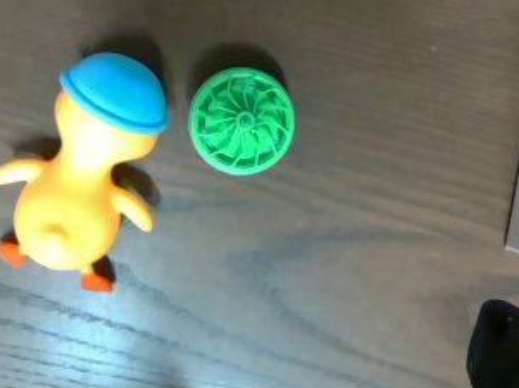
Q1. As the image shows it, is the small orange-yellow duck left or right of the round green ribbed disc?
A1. left

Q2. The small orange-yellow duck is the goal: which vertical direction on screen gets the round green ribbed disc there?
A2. down

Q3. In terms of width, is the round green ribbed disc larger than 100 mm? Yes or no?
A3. No

